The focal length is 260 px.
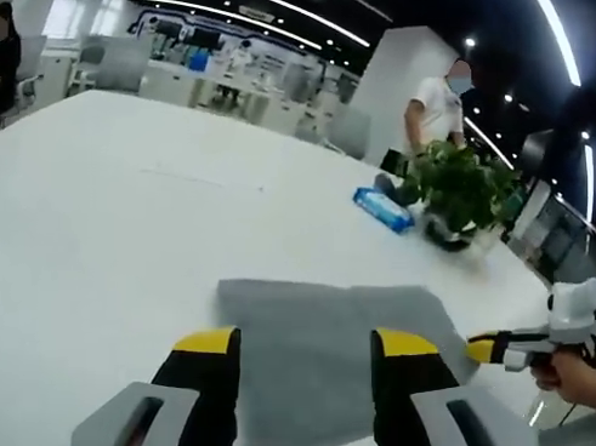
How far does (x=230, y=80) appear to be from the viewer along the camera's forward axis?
264.4cm

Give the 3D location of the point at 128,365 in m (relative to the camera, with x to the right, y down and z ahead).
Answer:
(-0.134, 0.112, 0.146)

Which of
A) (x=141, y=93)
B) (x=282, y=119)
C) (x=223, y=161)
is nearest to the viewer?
(x=223, y=161)

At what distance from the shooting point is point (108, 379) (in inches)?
4.99

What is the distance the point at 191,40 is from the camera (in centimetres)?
401.5

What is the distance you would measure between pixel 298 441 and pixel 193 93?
2904 mm

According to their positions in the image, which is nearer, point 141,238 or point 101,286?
point 101,286

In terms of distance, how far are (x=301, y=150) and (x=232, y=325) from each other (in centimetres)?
76.9

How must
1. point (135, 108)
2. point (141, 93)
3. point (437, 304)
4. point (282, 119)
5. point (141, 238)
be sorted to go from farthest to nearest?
point (282, 119), point (141, 93), point (135, 108), point (437, 304), point (141, 238)

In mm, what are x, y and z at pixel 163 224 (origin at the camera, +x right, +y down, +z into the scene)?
(-175, 3, 302)

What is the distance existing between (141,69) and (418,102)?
2153mm

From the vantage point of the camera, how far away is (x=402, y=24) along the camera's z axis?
113.05 inches

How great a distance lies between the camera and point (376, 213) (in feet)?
2.08

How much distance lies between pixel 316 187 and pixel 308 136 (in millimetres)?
2309

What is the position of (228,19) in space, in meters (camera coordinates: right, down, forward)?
(-1.545, -4.455, 4.199)

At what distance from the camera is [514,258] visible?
1111 mm

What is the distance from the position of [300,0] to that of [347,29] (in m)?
1.14

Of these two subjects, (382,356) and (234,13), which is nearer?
(382,356)

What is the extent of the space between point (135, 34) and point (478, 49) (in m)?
6.29

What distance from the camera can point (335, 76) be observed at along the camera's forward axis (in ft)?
17.48

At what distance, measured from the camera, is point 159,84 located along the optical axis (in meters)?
1.89

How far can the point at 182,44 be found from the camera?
13.101 feet

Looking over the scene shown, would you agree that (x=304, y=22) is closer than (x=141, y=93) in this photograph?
No
